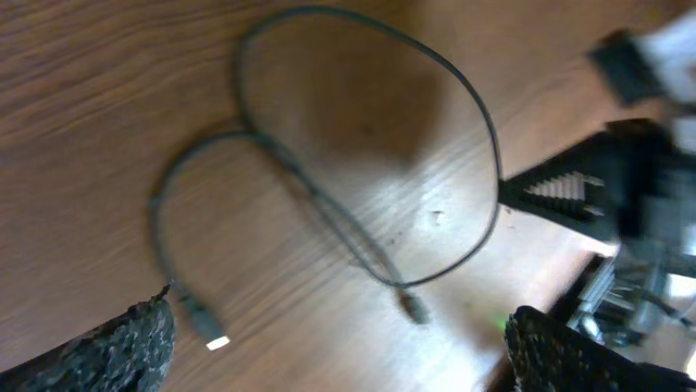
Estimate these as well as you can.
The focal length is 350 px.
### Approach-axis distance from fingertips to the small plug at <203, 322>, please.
8.6 cm

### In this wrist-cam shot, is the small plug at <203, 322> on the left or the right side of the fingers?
left

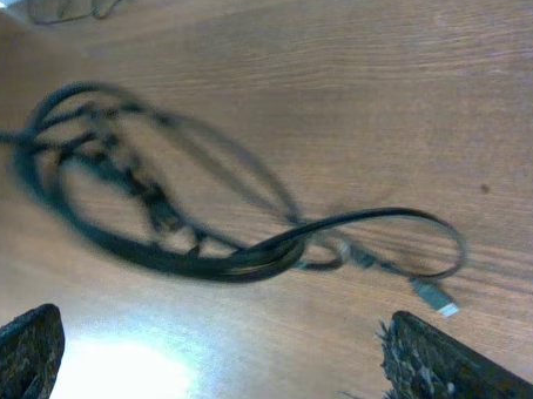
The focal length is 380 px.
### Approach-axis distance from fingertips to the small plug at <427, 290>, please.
16.1 cm

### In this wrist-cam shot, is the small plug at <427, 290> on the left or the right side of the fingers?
right

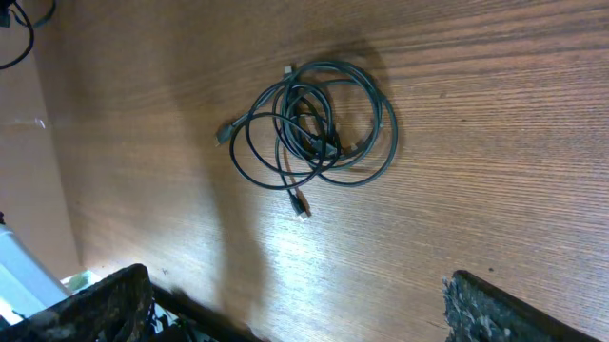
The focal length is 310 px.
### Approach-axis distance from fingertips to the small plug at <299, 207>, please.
20.0 cm

